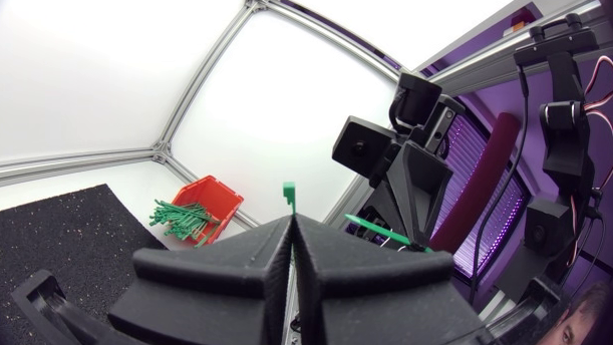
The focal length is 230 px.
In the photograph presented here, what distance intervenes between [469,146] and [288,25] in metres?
2.78

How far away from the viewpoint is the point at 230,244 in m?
0.06

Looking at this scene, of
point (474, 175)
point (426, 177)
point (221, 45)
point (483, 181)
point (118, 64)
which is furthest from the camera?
point (474, 175)

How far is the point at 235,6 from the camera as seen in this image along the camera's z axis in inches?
25.99

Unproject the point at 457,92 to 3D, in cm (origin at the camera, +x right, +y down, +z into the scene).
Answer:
(43.6, -21.7, 51.5)

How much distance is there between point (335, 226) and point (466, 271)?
10.811 ft

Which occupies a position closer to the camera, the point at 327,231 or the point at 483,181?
the point at 327,231

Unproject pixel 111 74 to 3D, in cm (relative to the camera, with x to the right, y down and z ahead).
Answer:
(-50.4, -24.7, 38.7)

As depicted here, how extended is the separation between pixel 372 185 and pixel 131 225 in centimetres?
52.9

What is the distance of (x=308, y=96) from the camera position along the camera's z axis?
2.517 feet

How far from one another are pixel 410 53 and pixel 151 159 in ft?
3.26

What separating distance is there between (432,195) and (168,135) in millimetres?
909

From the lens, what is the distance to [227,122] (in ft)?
2.59

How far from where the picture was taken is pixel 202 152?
0.81 m

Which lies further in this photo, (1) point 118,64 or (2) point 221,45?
(2) point 221,45

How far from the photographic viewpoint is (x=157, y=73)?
0.56 metres

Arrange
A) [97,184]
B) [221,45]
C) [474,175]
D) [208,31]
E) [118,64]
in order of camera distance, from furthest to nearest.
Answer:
[474,175], [221,45], [208,31], [97,184], [118,64]

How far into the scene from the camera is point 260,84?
2.509 ft

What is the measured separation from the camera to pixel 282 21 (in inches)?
28.44

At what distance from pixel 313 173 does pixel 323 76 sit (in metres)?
0.35

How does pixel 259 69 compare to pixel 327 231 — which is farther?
pixel 259 69

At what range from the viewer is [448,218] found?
6.789ft

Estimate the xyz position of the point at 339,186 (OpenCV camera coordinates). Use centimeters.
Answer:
(11.9, 4.9, 81.3)
